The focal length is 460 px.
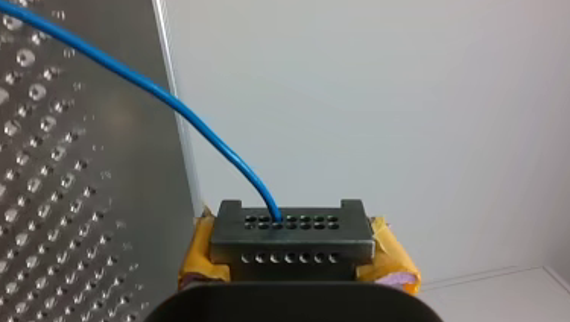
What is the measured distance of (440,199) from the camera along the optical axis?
4.124 feet

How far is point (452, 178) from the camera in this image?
4.034 feet

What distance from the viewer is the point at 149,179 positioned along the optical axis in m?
0.30

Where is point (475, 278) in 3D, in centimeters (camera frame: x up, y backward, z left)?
(-36.5, -141.9, -58.8)

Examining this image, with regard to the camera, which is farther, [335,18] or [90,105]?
[335,18]

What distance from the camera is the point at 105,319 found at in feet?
1.15

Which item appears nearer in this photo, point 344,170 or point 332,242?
point 332,242

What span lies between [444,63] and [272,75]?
1.331 ft

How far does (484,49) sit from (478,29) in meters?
0.05

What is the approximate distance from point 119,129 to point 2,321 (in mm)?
180

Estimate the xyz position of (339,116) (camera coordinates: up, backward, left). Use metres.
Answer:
(0.105, -1.072, -0.128)

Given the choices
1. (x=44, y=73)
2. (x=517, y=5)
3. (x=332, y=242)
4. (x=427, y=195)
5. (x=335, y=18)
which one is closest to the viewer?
(x=332, y=242)

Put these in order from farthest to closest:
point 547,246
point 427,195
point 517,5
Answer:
1. point 547,246
2. point 427,195
3. point 517,5

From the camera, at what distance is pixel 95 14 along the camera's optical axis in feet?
0.81

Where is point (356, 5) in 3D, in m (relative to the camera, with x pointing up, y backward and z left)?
(0.324, -0.962, -0.149)

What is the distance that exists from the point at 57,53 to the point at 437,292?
1.34 meters

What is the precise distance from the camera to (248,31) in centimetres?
93.6

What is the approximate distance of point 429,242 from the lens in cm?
132.5

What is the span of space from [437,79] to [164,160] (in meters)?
0.92

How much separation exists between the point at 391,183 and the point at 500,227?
1.361 ft

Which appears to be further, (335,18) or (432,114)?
(432,114)

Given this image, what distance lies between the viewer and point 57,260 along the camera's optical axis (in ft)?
1.04

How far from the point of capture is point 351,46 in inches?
39.32
